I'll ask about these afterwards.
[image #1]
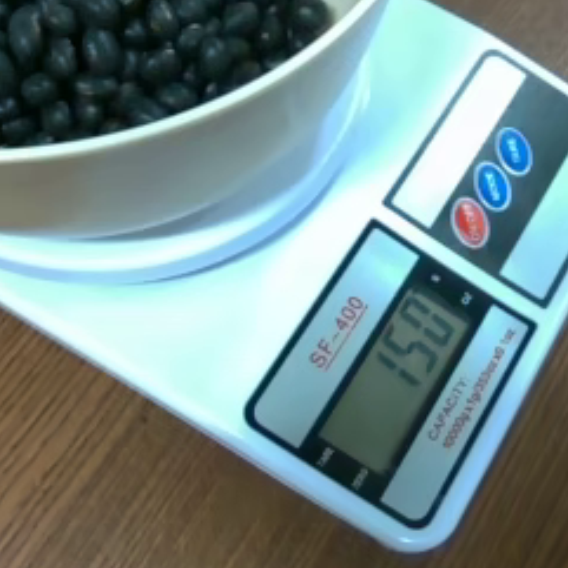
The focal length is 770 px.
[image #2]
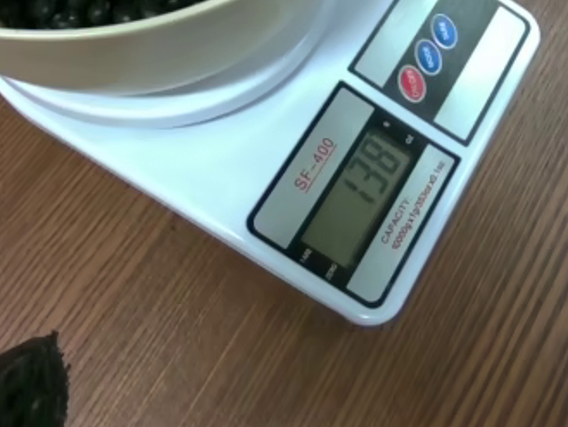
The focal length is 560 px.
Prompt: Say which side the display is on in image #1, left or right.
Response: right

